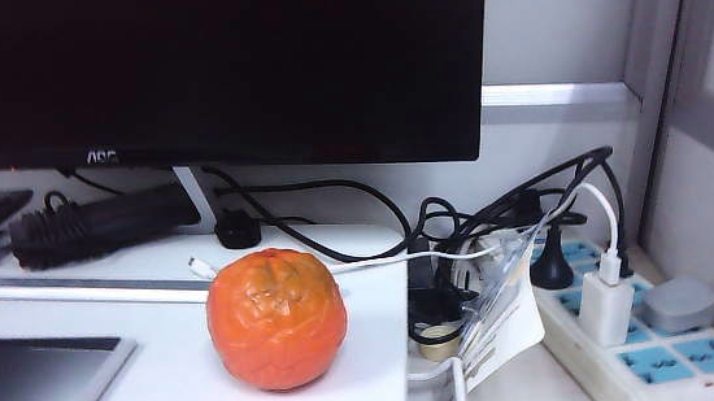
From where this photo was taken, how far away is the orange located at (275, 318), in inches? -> 11.4 in from the camera.
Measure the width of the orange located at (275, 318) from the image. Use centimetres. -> About 7.0 cm.
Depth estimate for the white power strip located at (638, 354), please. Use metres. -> Close to 0.380 m.
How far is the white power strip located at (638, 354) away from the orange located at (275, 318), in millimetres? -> approx 238 mm
